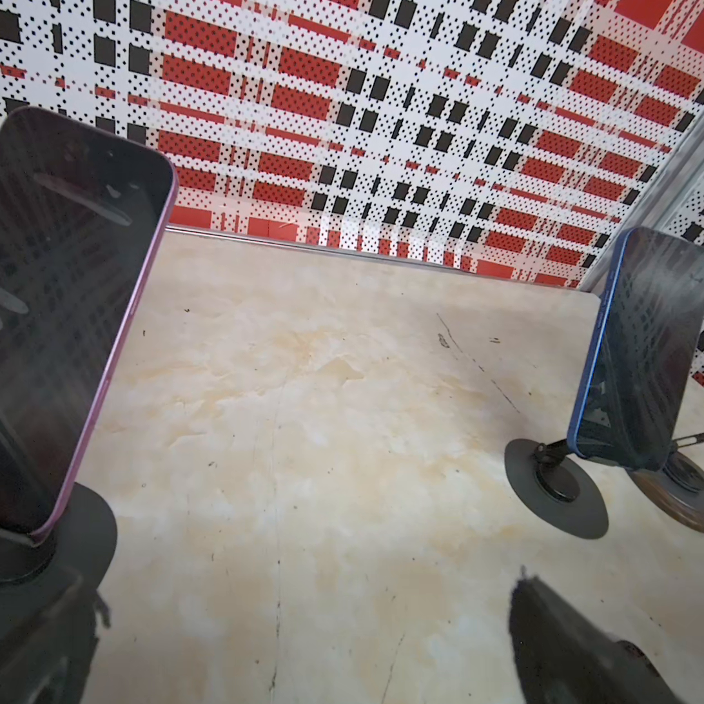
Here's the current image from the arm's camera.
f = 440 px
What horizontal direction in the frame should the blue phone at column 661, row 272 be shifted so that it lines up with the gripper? left
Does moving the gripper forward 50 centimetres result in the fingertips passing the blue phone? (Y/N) Y
